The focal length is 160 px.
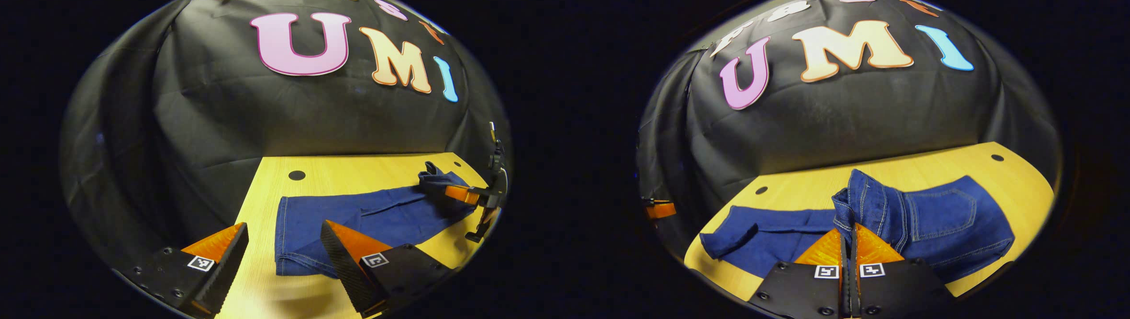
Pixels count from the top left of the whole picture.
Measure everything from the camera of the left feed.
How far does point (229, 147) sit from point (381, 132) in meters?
0.59

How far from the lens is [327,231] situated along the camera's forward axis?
12.6 cm

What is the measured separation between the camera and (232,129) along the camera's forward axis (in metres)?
0.52

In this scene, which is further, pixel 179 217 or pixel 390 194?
pixel 179 217

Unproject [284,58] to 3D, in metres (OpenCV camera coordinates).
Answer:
(0.005, -0.341, 0.366)

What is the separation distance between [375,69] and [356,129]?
260 millimetres

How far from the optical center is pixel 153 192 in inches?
14.10

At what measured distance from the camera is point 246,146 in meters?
0.56

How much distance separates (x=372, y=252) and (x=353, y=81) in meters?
0.50

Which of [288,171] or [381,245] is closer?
[381,245]

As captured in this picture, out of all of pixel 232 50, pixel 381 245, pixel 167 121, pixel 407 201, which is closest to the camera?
pixel 381 245

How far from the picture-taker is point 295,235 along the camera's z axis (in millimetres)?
259

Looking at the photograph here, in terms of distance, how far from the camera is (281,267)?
19.3 cm

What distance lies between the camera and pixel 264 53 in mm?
357

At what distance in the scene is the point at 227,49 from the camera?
0.35 metres

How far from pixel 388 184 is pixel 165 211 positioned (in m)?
0.75

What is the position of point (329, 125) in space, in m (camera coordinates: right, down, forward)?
(0.163, -0.132, 0.493)
